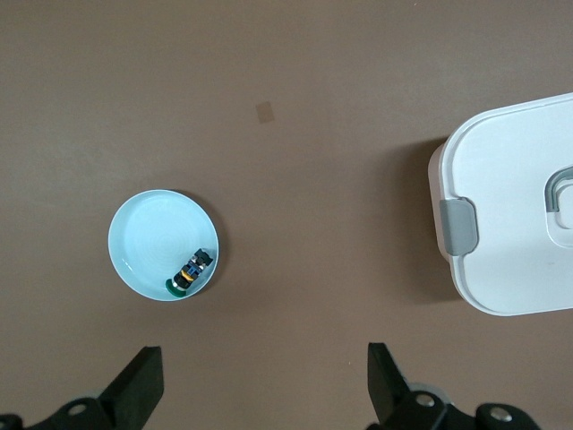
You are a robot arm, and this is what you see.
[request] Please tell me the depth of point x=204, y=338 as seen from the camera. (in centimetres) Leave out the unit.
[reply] 59.9
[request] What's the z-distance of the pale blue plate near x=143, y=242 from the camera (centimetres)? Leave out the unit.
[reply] 57.9
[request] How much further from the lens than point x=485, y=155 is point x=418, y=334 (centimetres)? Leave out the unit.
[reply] 19.7
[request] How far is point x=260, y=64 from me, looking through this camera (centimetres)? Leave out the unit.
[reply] 52.5
